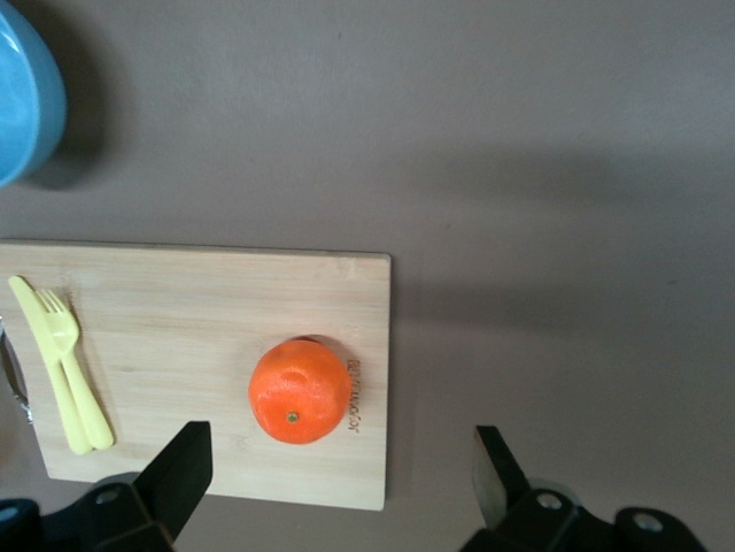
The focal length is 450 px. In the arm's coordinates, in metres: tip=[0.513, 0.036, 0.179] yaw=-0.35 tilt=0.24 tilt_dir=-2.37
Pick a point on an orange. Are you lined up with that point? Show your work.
Orange: at (300, 388)
Going straight down, the gripper lands at: (381, 292)
Gap right in the picture ≈ -0.053 m
Gap up in the picture ≈ -0.051 m
Picture right, in the arm's axes = (cos(yaw), sin(yaw)) = (cos(-0.35), sin(-0.35)) = (0.939, -0.343)
Picture up, in the arm's axes = (-sin(yaw), cos(yaw)) = (0.343, 0.939)
Move = gap right · picture right + gap up · picture up = -0.053 · (0.939, -0.343) + (-0.051) · (0.343, 0.939) = (-0.067, -0.030) m
Target = tip + move = (0.513, 0.036) + (-0.067, -0.030) = (0.446, 0.006) m
Length of the move = √((-0.067)² + (-0.030)²) = 0.073 m
Lined up (within 0.02 m)? 0.073 ≥ 0.02, so no
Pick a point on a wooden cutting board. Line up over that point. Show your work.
Wooden cutting board: at (179, 322)
Going straight down, the gripper lands at: (381, 292)
Gap right in the picture ≈ -0.164 m
Gap up in the picture ≈ -0.028 m
Picture right, in the arm's axes = (cos(yaw), sin(yaw)) = (cos(-0.35), sin(-0.35)) = (0.939, -0.343)
Picture up, in the arm's axes = (-sin(yaw), cos(yaw)) = (0.343, 0.939)
Move = gap right · picture right + gap up · picture up = -0.164 · (0.939, -0.343) + (-0.028) · (0.343, 0.939) = (-0.164, 0.030) m
Target = tip + move = (0.513, 0.036) + (-0.164, 0.030) = (0.349, 0.066) m
Length of the move = √((-0.164)² + 0.030²) = 0.167 m
Lined up before the move (within 0.02 m)? 0.167 ≥ 0.02, so no
